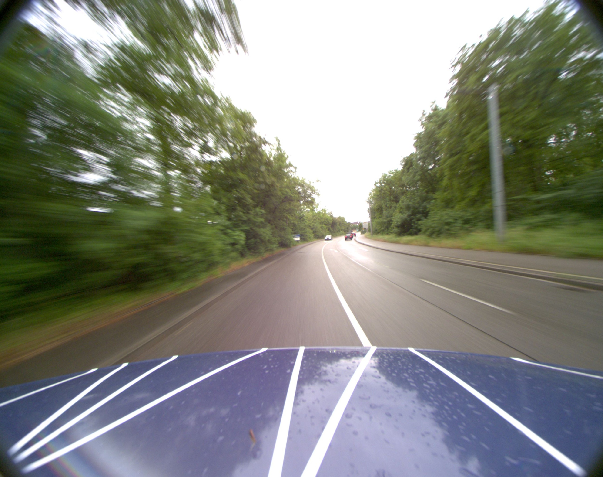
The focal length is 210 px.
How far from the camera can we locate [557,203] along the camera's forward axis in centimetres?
1364

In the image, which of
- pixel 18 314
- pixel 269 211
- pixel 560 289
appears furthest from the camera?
pixel 269 211

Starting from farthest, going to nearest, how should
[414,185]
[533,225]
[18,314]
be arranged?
[414,185] → [533,225] → [18,314]

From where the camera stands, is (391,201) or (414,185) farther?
(391,201)

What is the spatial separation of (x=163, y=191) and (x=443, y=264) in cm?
1218

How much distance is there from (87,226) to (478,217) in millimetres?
22348

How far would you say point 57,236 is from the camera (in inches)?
154

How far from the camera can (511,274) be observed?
291 inches

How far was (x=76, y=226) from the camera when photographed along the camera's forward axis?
11.5 feet

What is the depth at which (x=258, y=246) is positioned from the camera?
58.9ft

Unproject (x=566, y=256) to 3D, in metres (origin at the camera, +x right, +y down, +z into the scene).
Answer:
(10.00, 0.58, 8.04)

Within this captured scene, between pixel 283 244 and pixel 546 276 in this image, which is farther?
pixel 283 244

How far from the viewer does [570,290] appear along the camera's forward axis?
5449 millimetres

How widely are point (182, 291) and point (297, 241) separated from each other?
3021 centimetres

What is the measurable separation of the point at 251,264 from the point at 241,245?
1.52 meters

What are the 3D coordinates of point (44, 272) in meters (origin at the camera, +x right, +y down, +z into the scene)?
(-4.54, 0.55, 3.72)

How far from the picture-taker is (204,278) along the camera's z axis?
27.4 ft

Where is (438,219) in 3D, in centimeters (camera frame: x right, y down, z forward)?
(1329, -208, 2071)

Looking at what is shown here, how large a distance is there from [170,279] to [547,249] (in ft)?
49.9

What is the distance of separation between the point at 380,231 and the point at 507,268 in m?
36.1

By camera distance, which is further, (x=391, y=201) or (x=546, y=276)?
(x=391, y=201)

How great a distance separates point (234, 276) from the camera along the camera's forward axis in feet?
31.1

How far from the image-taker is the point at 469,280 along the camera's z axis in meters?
7.50
